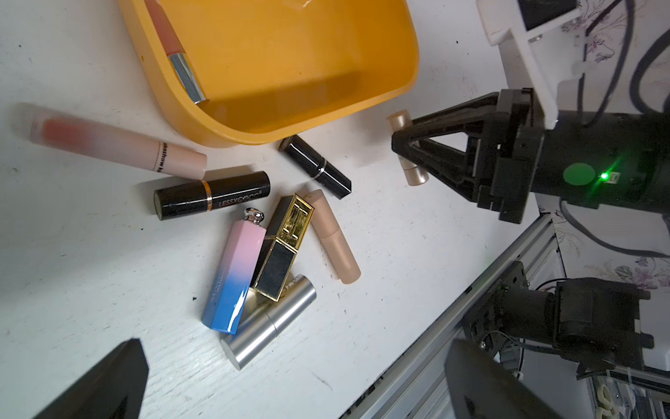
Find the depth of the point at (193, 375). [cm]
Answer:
19.9
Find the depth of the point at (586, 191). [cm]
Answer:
21.2
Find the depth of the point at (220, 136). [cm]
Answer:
15.5
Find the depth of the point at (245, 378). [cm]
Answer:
22.3
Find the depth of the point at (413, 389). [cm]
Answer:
34.7
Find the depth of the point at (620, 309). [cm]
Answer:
38.5
